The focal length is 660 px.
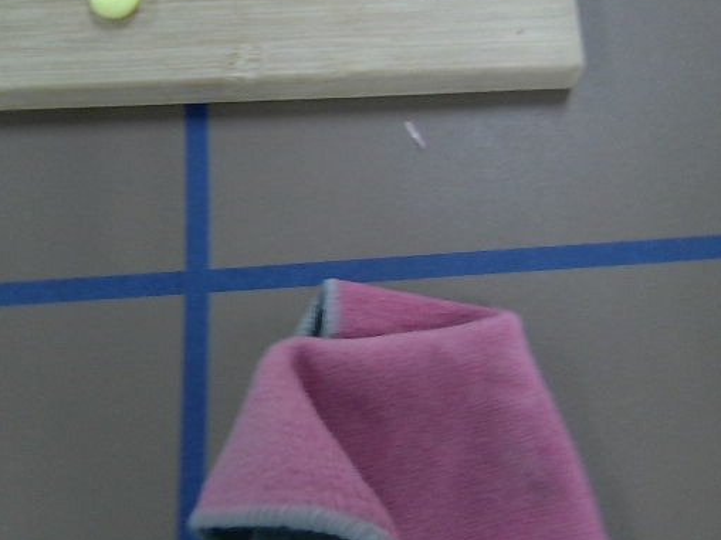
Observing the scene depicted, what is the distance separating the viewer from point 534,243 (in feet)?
0.896

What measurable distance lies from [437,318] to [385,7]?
139 mm

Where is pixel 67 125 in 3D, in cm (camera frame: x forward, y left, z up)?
(28.8, 13.0, 6.4)

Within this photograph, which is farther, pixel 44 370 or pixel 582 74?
pixel 582 74

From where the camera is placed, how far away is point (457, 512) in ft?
0.705

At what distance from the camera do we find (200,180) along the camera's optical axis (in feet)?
0.920

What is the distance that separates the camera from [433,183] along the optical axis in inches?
11.03

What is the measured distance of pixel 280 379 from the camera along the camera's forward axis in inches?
7.89

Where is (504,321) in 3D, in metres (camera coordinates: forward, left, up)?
(0.234, -0.051, -0.018)

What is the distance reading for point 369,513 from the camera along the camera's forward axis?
0.487ft

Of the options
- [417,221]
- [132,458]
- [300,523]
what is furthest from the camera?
[417,221]

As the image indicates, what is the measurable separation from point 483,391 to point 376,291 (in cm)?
5.7

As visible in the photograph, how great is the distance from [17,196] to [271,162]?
0.110 metres

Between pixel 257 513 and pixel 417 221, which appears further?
pixel 417 221

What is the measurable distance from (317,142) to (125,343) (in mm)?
117

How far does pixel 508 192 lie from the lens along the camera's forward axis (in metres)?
0.279

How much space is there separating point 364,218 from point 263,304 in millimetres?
55

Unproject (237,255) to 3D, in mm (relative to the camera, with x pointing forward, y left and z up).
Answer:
(271, 51, 6)

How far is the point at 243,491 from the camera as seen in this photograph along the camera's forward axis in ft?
0.516

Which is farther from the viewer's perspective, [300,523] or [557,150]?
[557,150]

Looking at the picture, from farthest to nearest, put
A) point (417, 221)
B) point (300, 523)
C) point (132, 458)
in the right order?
point (417, 221)
point (132, 458)
point (300, 523)

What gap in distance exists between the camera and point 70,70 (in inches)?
10.94

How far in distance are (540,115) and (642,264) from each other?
0.077 m
